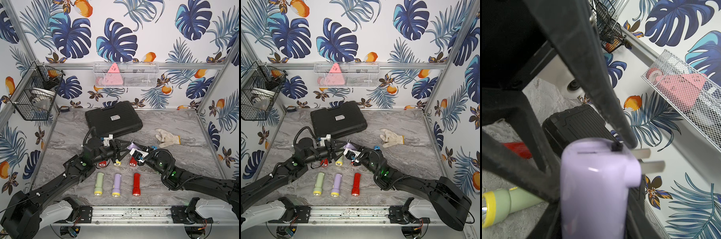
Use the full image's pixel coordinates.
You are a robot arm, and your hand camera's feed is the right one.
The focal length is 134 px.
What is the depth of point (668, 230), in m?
0.52
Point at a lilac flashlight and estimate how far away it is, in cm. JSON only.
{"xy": [595, 186], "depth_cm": 6.1}
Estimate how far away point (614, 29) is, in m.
0.64
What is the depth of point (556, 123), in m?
0.39
